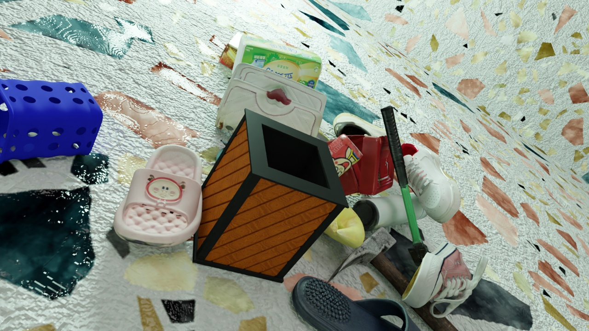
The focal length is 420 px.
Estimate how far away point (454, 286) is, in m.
0.662
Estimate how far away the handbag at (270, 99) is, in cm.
84.5
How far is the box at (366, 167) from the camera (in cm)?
91.3
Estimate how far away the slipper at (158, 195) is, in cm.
59.2
